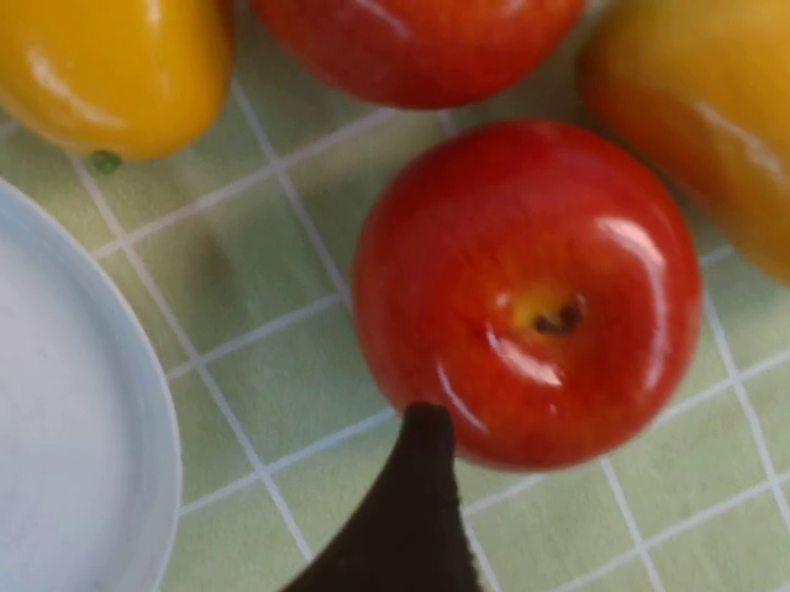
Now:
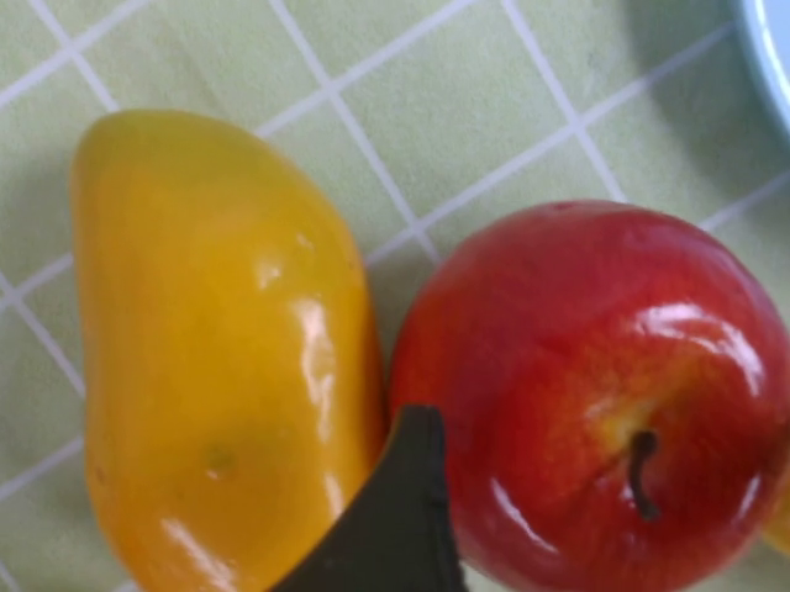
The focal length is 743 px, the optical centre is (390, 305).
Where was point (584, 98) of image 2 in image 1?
out of view
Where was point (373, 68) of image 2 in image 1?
out of view
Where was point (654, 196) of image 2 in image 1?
out of view
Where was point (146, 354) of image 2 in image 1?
out of view
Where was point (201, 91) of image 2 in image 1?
out of view
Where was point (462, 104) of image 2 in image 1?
out of view
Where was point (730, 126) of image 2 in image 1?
out of view
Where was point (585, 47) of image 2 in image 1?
out of view
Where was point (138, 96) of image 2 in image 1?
out of view
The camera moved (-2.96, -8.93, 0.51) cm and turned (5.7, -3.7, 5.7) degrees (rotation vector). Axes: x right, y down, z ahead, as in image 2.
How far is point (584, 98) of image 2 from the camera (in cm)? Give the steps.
Match in image 1: out of view, so can't triangulate
Depth by eye ≈ 18.6 cm
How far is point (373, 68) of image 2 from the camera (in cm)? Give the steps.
Match in image 1: out of view, so can't triangulate
Depth by eye ≈ 18.5 cm
